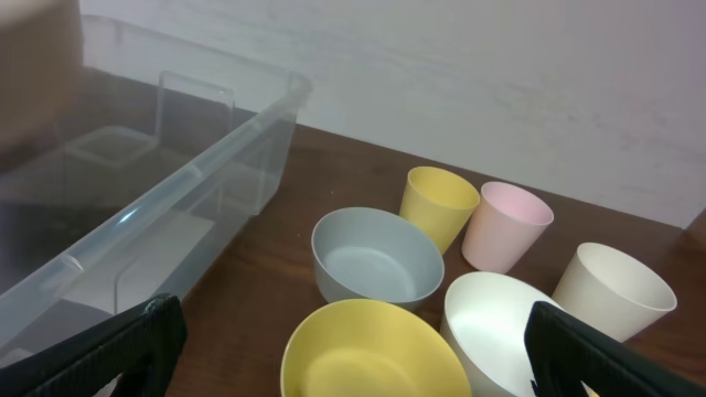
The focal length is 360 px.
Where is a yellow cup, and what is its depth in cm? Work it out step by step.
Position in the image: (437, 205)
Edge pixels: (407, 184), (463, 223)
Size in pixels = sqrt((463 - 407)^2 + (223 - 184)^2) = 68 px
Actual size ≈ 6.7 cm
Distance = focal length * actual size / size in pixels = 360 * 6.7 / 68 = 35.5 cm
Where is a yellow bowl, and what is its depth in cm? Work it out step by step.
Position in the image: (364, 351)
Edge pixels: (287, 347), (449, 347)
Size in pixels = 449 - 287 = 162 px
Actual size ≈ 11.0 cm
Distance = focal length * actual size / size in pixels = 360 * 11.0 / 162 = 24.4 cm
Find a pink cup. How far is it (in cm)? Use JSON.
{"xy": [511, 220], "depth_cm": 34.4}
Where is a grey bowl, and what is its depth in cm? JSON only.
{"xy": [378, 264], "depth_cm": 36.4}
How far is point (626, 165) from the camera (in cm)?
58.2
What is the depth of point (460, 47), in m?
0.524
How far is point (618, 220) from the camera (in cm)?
59.2
